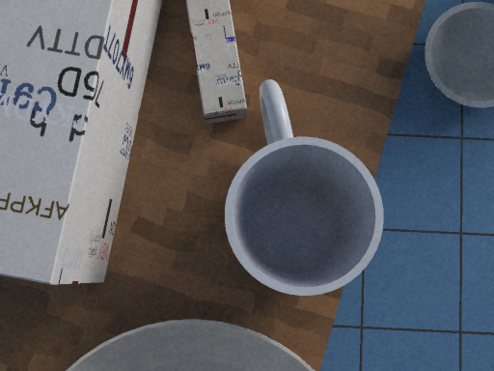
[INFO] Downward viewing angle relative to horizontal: 82°
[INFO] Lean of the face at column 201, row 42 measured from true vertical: 90°
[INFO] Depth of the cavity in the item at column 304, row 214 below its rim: 0.08 m
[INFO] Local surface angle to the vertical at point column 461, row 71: 90°
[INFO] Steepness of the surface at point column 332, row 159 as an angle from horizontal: 87°
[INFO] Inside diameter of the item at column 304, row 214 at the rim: 0.07 m
